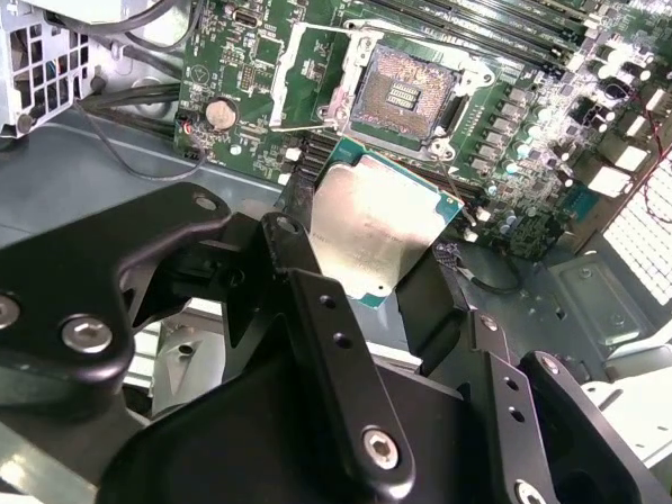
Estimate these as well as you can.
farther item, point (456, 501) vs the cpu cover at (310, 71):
The cpu cover at (310, 71).
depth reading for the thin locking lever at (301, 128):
308 millimetres.
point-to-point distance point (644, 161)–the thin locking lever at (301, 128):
227 millimetres.
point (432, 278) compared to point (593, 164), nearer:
Point (432, 278).
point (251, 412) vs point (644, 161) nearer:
Point (251, 412).
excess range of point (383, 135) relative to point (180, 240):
219 millimetres.
